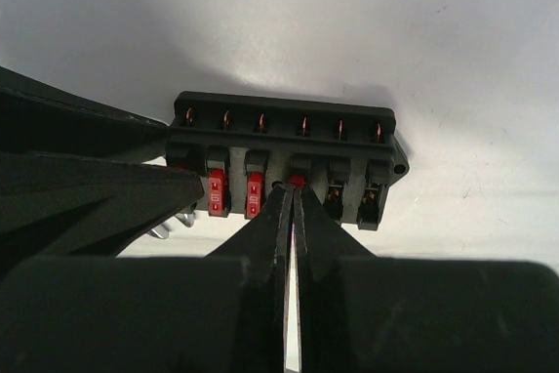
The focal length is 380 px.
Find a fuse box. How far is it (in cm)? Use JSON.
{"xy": [283, 139], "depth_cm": 15.2}
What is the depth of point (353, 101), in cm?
16.5
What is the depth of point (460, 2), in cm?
14.0
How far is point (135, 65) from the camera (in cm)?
16.2
